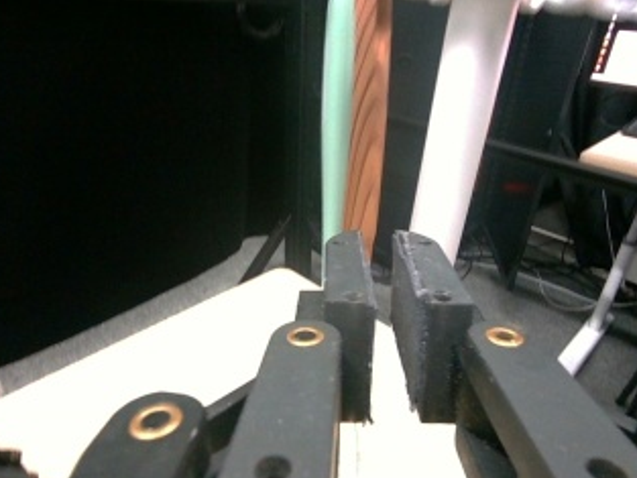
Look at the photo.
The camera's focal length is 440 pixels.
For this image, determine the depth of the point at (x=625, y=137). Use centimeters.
121.2 cm.
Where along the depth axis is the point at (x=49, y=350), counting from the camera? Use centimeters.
131.2 cm.
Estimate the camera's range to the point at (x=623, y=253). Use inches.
54.2 in.
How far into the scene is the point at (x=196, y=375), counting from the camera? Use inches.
21.2 in.
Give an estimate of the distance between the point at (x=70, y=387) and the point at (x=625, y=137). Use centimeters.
142.8 cm.
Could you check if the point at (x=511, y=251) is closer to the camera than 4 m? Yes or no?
Yes.
